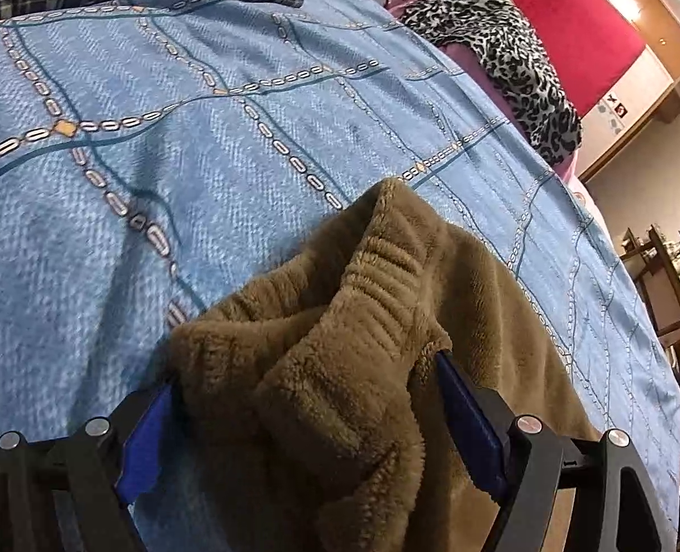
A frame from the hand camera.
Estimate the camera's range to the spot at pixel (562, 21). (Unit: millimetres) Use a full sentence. Relative to the camera, the spot at pixel (562, 21) sits at a depth of 2063 millimetres.
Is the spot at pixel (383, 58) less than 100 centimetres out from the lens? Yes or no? Yes.
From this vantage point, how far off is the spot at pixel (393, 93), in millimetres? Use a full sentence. The spot at pixel (393, 93) has a depth from the camera of 346 millimetres.
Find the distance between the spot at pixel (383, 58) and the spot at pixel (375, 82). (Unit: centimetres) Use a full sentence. In the real scene, the spot at pixel (383, 58) and the spot at pixel (375, 82) are separated by 14.4 centimetres, point to point.
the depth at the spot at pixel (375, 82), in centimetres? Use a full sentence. From the lens, the spot at pixel (375, 82) is about 33.7 centimetres away.
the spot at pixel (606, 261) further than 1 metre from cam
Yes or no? No.
